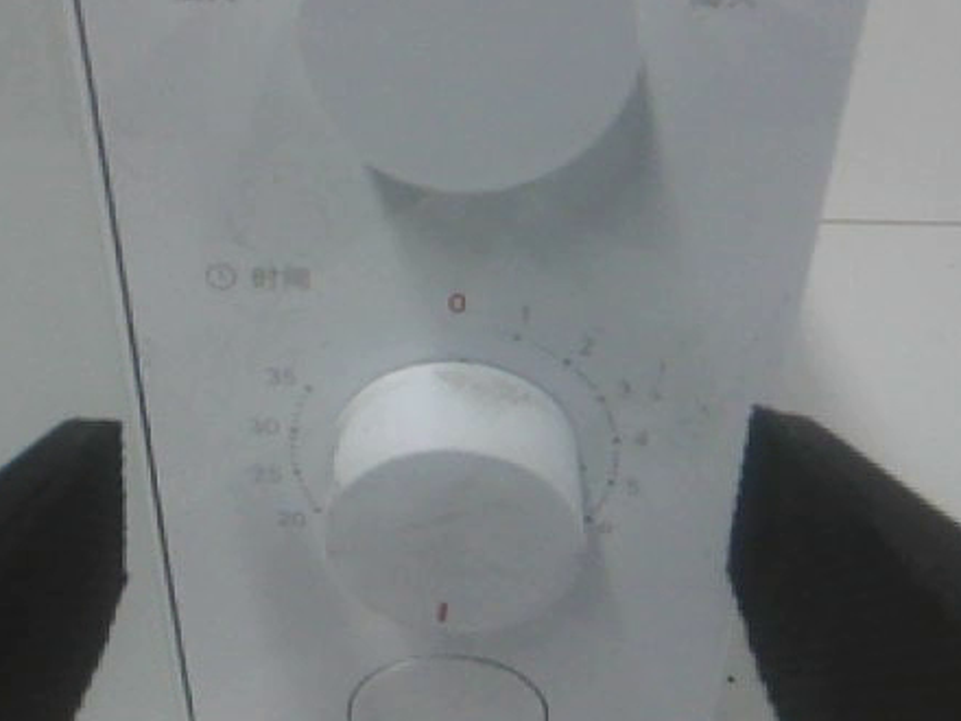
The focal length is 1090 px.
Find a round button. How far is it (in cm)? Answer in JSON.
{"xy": [451, 717], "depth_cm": 19.3}
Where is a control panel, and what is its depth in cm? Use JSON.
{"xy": [477, 256], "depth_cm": 14.6}
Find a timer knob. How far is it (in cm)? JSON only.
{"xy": [455, 494], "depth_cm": 14.5}
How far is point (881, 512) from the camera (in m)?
0.093
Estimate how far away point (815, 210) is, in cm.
14.2
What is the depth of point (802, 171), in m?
0.139
